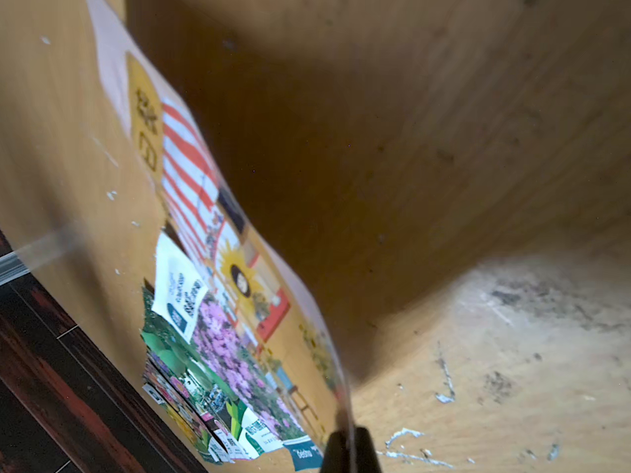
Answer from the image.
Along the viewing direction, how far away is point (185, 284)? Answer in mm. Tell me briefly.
From the lens, point (185, 284) is about 214 millimeters away.
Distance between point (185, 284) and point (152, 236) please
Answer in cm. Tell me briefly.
Straight-line distance, point (185, 284) to point (152, 236): 4.1 centimeters.
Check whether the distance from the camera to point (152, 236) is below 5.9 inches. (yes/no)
no
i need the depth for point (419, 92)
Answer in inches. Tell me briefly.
The distance from the camera to point (419, 92) is 3.1 inches.
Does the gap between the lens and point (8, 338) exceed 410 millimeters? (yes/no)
yes
